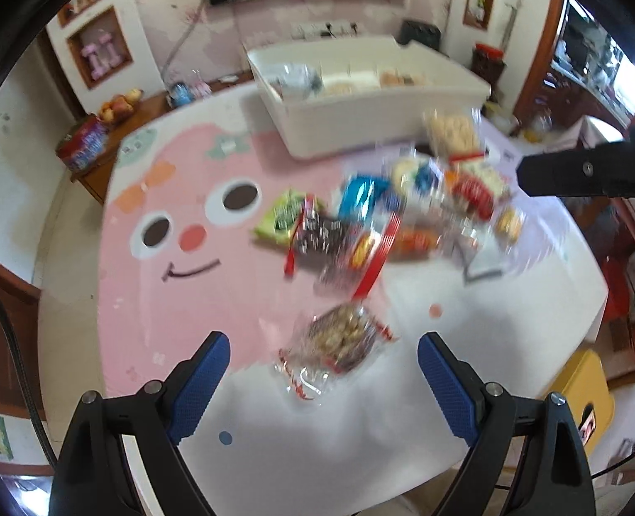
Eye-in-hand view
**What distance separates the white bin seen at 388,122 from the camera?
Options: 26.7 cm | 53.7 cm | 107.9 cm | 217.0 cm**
26.7 cm

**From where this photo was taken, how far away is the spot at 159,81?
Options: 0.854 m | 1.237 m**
0.854 m

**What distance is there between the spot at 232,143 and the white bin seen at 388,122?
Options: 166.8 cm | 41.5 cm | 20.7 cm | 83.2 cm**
20.7 cm

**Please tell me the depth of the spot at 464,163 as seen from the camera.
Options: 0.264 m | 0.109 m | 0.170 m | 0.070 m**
0.264 m

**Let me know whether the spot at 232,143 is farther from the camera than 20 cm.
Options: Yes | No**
Yes

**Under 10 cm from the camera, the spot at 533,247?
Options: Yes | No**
No

